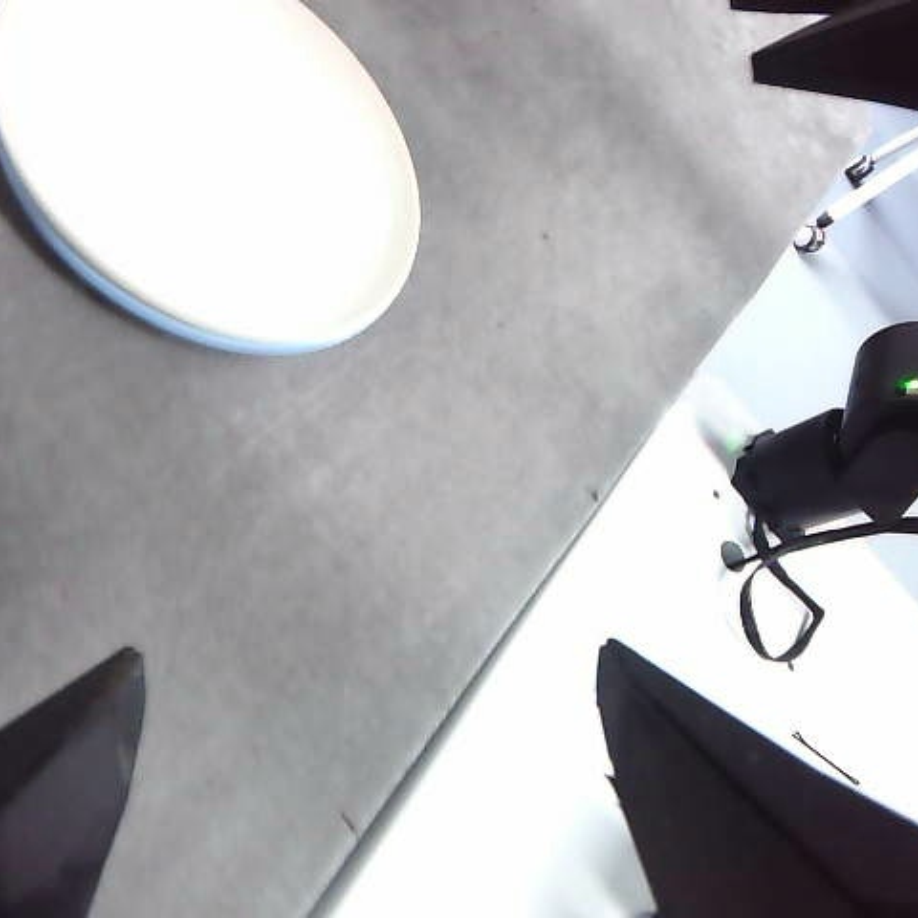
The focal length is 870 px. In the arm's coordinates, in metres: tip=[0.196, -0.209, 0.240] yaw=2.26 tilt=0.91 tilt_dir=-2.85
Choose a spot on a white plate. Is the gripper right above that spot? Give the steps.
White plate: pixel (203, 152)
Spot straight below the gripper: (94, 803)
Error right in the picture ≈ 0.008 m
Error up in the picture ≈ 0.286 m
Picture right, in the arm's axes = (cos(yaw), sin(yaw)) = (cos(2.26), sin(2.26)) = (-0.636, 0.772)
Picture up, in the arm's axes = (-sin(yaw), cos(yaw)) = (-0.772, -0.636)
Move = error right · picture right + error up · picture up = 0.008 · (-0.636, 0.772) + 0.286 · (-0.772, -0.636) = (-0.226, -0.176) m
Target = tip + move = (0.196, -0.209) + (-0.226, -0.176) = (-0.030, -0.385) m
Length of the move = √((-0.226)² + (-0.176)²) = 0.286 m
Lined up (within 0.02 m)? 0.286 ≥ 0.02, so no
